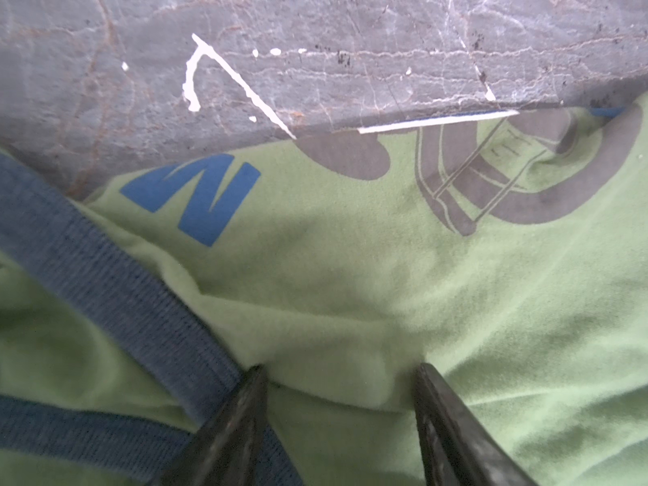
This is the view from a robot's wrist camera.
Camera distance of point (223, 246)? Roughly is fine. About 10 cm.
At what distance from the camera does point (275, 122) appear? Roughly is fine. About 10 cm.
From where this photo was taken, how far away is point (518, 111)? Roughly is fine. About 11 cm.
How far is point (416, 233) from where the picture was taken? Roughly is fine. About 10 cm.
What's the camera's distance to point (158, 439)? Roughly is fine. About 9 cm.
Please tell me the depth of point (378, 264) as seen from the camera. Roughly is fine. About 10 cm.
Say the depth of point (355, 86). Roughly is fine. About 10 cm.
Please estimate how far point (275, 122) lies from point (158, 439). Roughly is fine. About 11 cm.
